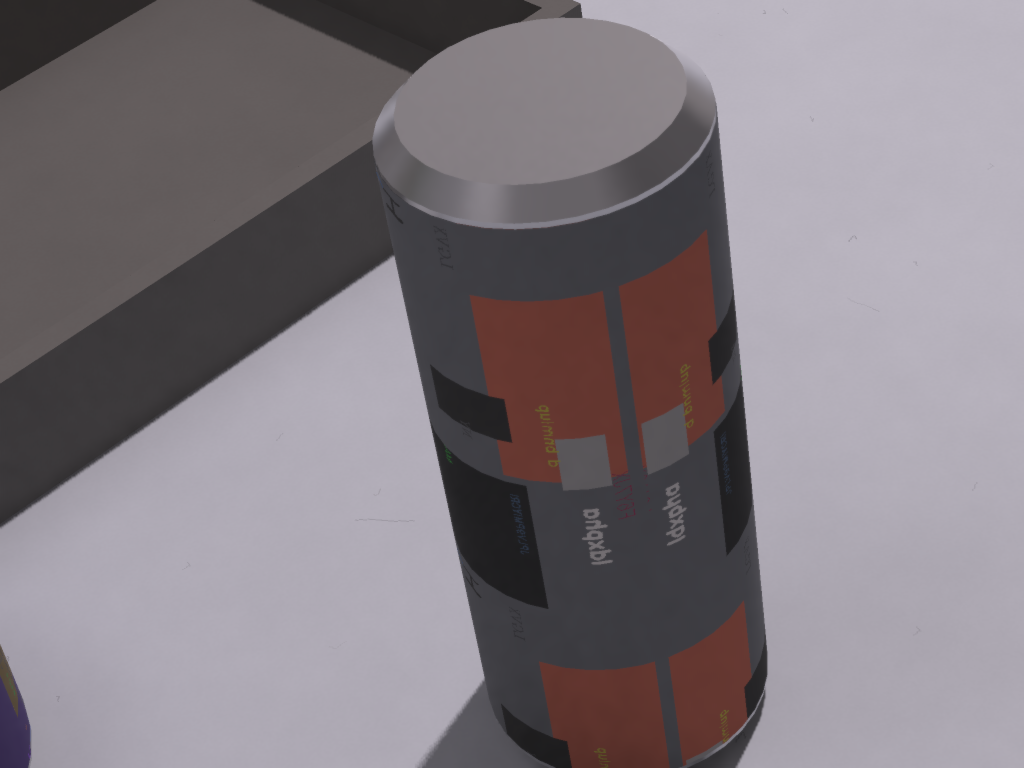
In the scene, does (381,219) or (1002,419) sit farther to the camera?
(381,219)

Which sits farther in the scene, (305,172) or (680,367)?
(305,172)

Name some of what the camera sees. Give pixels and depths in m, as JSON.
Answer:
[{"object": "can", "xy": [583, 384], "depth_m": 0.347}]

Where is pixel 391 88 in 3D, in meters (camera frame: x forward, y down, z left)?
(0.596, -0.078, 0.032)

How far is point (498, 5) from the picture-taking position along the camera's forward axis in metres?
0.57

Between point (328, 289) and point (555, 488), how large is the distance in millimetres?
184

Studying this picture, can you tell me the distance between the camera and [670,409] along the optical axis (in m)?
0.36

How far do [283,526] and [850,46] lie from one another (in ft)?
0.69

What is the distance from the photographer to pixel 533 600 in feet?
1.25

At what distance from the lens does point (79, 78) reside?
0.62 meters

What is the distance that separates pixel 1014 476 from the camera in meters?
0.46

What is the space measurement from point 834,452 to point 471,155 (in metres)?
0.16

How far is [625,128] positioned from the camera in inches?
13.19

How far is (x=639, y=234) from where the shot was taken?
33.3cm

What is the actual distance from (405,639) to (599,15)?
22.9 centimetres

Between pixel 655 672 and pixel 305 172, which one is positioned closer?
pixel 655 672

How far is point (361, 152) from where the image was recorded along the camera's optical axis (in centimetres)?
52.4

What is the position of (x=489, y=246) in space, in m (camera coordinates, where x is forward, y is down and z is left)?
(0.331, -0.020, 0.003)
